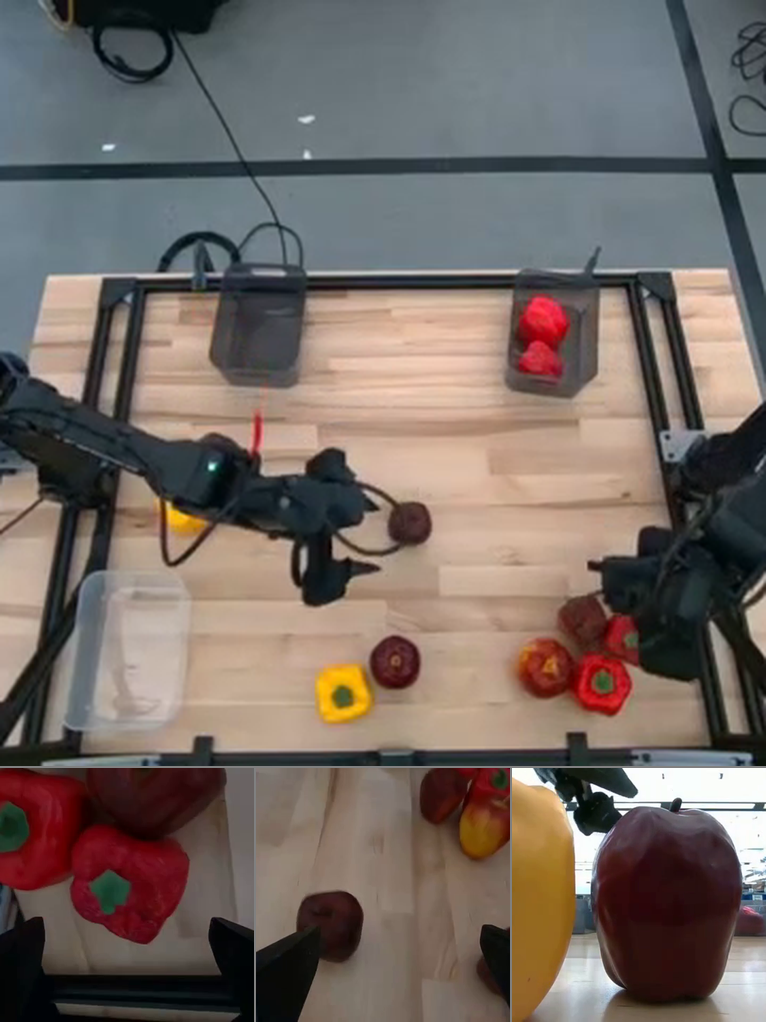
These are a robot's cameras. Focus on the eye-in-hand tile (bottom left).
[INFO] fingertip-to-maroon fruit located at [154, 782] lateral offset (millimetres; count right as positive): 10
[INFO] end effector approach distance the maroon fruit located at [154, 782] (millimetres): 16
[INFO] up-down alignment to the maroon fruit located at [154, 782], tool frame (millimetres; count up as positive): 59
